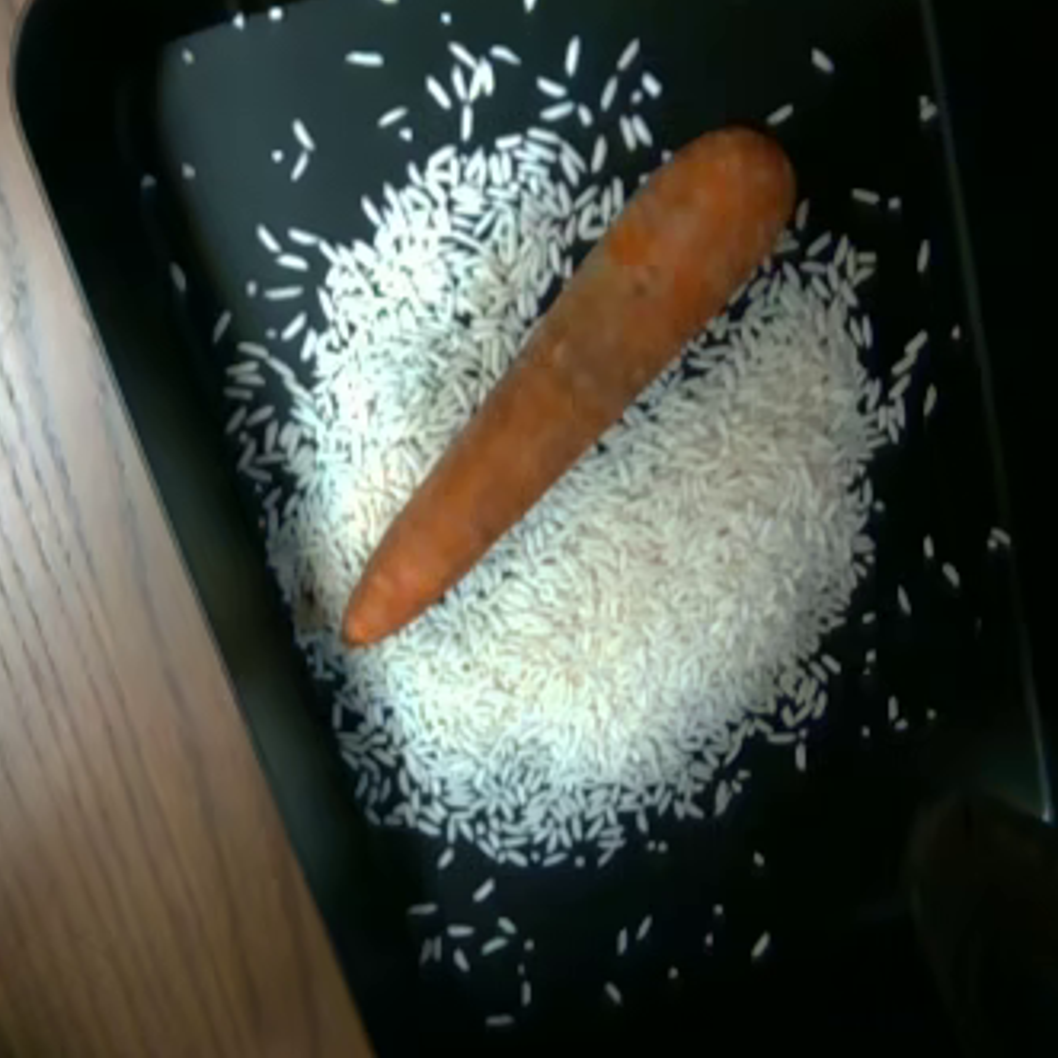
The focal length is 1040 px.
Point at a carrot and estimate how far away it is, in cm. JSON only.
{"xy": [685, 244], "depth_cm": 19.3}
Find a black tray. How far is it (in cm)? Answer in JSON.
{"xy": [1040, 653], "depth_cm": 25.2}
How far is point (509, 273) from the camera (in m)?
0.217
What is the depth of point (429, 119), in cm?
20.8
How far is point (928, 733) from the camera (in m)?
0.257
